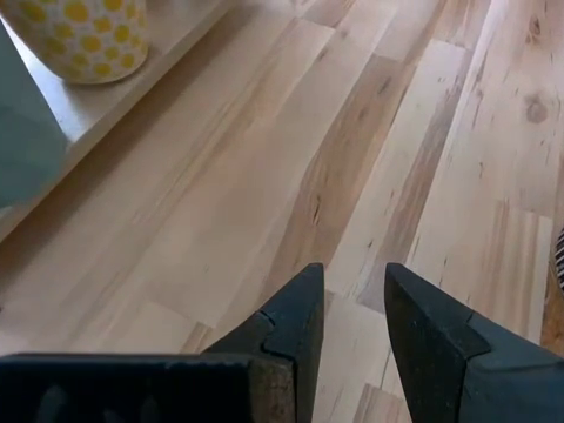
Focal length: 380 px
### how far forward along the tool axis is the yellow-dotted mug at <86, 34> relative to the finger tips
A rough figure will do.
0.13 m

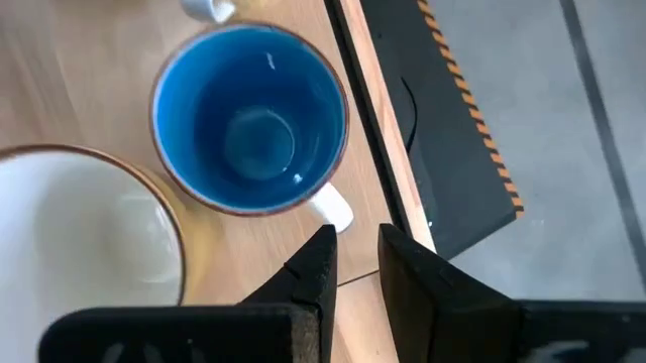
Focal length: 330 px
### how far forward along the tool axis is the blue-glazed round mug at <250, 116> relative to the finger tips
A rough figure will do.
0.14 m

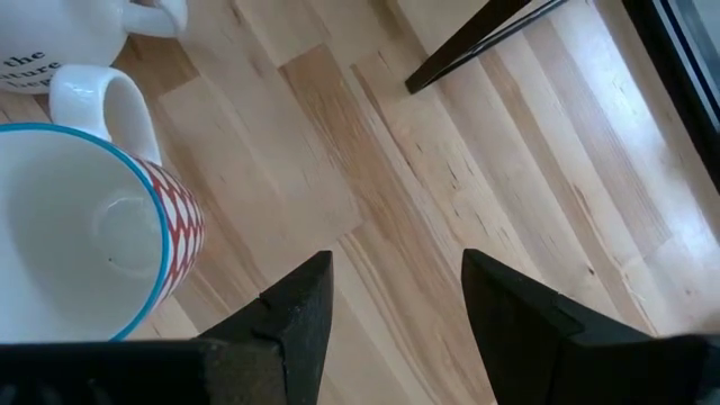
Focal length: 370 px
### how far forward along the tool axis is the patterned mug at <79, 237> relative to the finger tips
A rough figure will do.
0.09 m

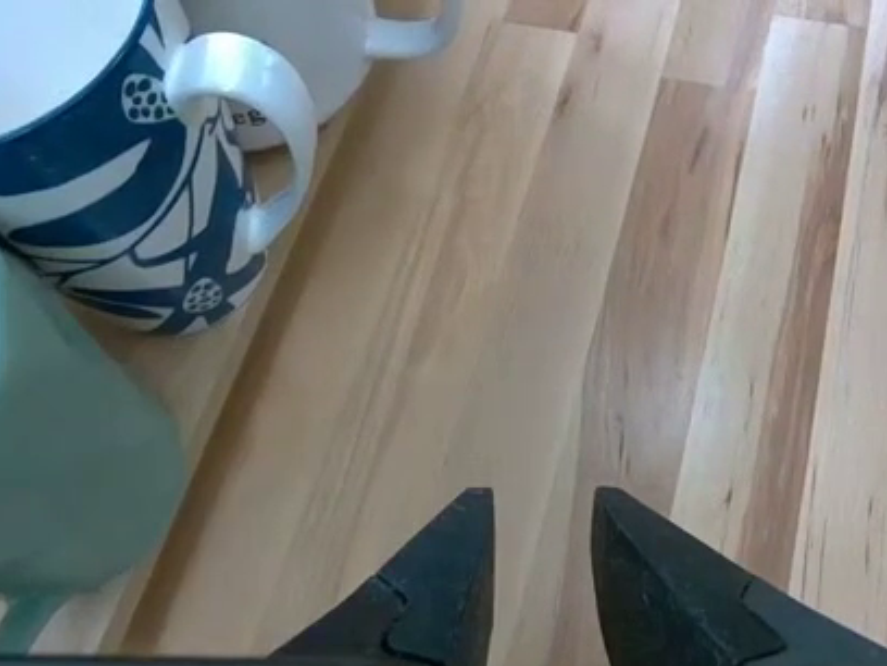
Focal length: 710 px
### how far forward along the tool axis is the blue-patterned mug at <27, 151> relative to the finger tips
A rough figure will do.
0.06 m

